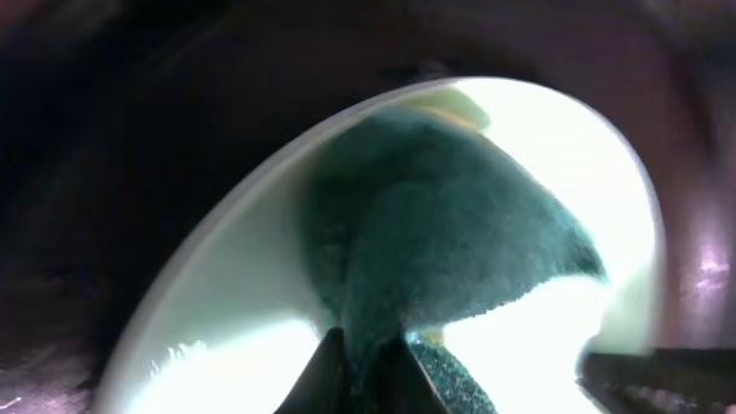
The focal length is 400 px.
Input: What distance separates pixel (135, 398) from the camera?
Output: around 96 mm
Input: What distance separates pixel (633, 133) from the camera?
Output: around 161 mm
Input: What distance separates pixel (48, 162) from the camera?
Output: around 79 mm
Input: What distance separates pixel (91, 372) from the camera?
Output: around 90 mm
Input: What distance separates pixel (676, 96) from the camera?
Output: around 167 mm
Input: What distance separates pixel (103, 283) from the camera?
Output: around 88 mm
